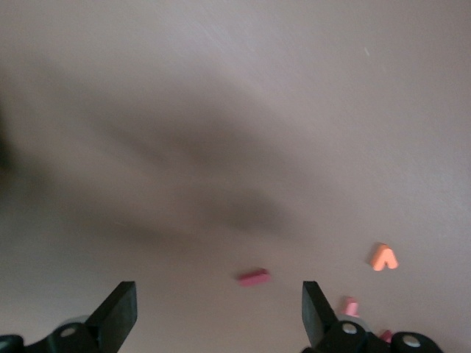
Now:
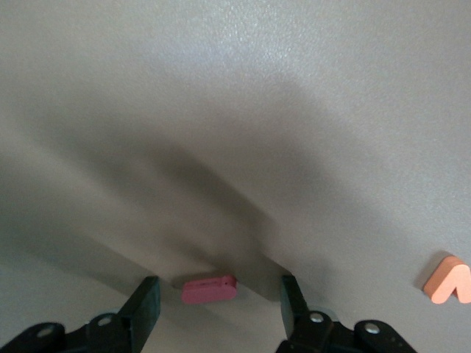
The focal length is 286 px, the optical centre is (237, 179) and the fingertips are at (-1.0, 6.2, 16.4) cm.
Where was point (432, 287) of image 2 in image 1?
[373, 262]
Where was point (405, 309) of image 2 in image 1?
[362, 276]
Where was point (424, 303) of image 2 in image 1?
[371, 271]
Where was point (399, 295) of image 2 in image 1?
[357, 268]
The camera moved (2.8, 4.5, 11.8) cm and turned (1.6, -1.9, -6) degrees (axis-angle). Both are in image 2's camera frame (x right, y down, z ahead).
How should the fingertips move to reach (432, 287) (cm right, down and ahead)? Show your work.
In image 1: (373, 262)
Lens distortion: small
With the camera's turn undone = (373, 262) rotated by (-1.6, 1.9, 6) degrees = (376, 287)
Parallax in x = 376 - 432 = -56 px
Pixels from centre = 376 - 237 = 139 px
Depth = (focal length · move right - pixels from centre · move ahead) / parallax = (286 · 2.8 - 139 · 11.8) / (-56) = (800.8 - 1640.2) / (-56) = -839.4 / (-56) = 15.0 cm
Right of the camera = (x - centre x) · depth / focal length = (432 - 237) · 15.0 / 286 = 10.2 cm
Down from the camera = (y - centre y) · depth / focal length = (287 - 179) · 15.0 / 286 = 5.7 cm
From the fingertips = (right, down, depth) - fingertips = (10.2, 5.7, 15.0) - (-1.0, 6.2, 16.4) = (11.2, -0.5, -1.4) cm
Between the fingers? no
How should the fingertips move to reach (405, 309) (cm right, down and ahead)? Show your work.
In image 1: (362, 276)
Lens distortion: small
With the camera's turn undone = (362, 276) rotated by (-1.6, 1.9, 6) degrees = (363, 300)
Parallax in x = 363 - 405 = -42 px
Pixels from centre = 363 - 237 = 126 px
Depth = (focal length · move right - pixels from centre · move ahead) / parallax = (286 · 2.8 - 126 · 11.8) / (-42) = (800.8 - 1486.8) / (-42) = -686 / (-42) = 16.3 cm
Right of the camera ≈ 9.7 cm
Down from the camera ≈ 7.6 cm
From the fingertips = (right, down, depth) - fingertips = (9.7, 7.6, 16.3) - (-1.0, 6.2, 16.4) = (10.7, 1.4, -0.1) cm
Between the fingers? no
